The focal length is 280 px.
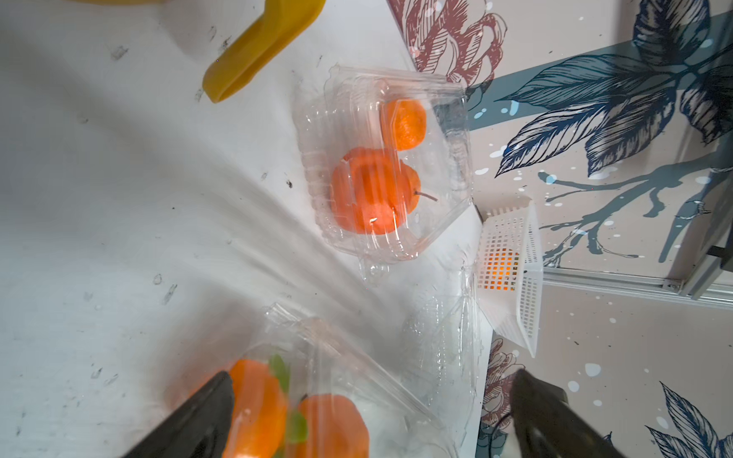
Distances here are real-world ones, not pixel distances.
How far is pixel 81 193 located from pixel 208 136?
0.070m

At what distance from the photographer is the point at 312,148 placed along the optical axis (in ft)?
0.820

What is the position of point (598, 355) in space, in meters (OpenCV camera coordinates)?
(0.589, 0.299, 0.716)

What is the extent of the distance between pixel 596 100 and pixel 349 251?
0.424 m

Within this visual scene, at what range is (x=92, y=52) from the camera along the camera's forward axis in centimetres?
13.8

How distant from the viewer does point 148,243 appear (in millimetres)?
160

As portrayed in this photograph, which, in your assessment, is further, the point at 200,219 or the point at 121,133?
the point at 200,219

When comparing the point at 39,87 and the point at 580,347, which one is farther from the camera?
the point at 580,347

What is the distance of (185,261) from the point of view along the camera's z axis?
176 millimetres

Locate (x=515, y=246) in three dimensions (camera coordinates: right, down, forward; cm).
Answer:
(31.6, 3.5, 59.7)

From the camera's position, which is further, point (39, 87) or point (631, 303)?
point (631, 303)

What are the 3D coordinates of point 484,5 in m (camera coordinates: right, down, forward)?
(0.150, -0.266, 0.350)

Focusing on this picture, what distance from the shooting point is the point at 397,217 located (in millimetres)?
248

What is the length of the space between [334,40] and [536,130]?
390mm

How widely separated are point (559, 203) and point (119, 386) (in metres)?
0.738

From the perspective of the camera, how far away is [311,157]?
24.9 cm

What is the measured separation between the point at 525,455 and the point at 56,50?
24.1 centimetres

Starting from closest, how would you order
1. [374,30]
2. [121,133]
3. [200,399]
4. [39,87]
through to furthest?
[200,399] → [39,87] → [121,133] → [374,30]

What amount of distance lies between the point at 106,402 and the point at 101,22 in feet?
0.592

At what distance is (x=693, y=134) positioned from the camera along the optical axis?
1.322 ft

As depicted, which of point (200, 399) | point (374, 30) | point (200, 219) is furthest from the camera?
point (374, 30)

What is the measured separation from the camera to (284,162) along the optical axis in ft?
0.753

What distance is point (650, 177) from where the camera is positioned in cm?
48.8
